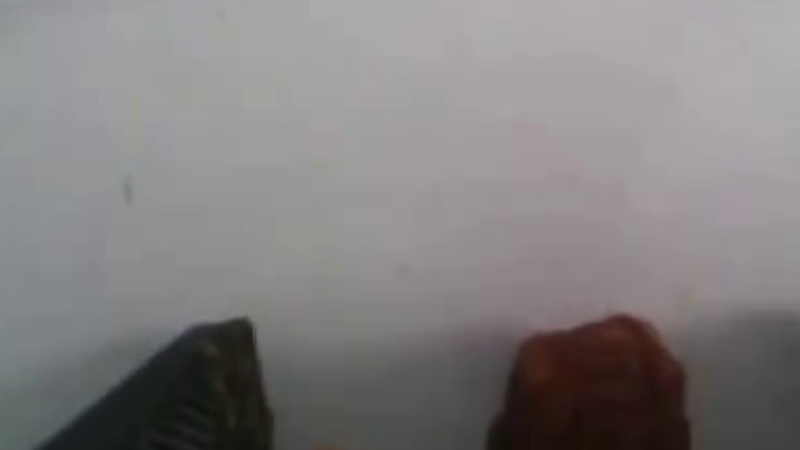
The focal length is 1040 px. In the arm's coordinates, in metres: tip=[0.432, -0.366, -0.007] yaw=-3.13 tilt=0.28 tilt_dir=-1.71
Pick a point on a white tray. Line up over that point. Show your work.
White tray: at (756, 56)
Going straight down, the gripper lands at: (557, 388)
Error right in the image ≈ 0.025 m
Error up in the image ≈ 0.038 m
Image right, in the arm's axes = (cos(yaw), sin(yaw)) = (cos(-3.13), sin(-3.13)) = (-1.000, -0.012)
Image up, in the arm's axes = (-sin(yaw), cos(yaw)) = (0.012, -1.000)
Move = error right × image right + error up × image up = 0.025 × (-1.000, -0.012) + 0.038 × (0.012, -1.000) = (-0.025, -0.038) m
New position = tip + move = (0.432, -0.366) + (-0.025, -0.038) = (0.407, -0.404) m
Length of the move = √((-0.025)² + (-0.038)²) = 0.045 m
Already lined up (within 0.02 m)? 0.045 ≥ 0.02, so no
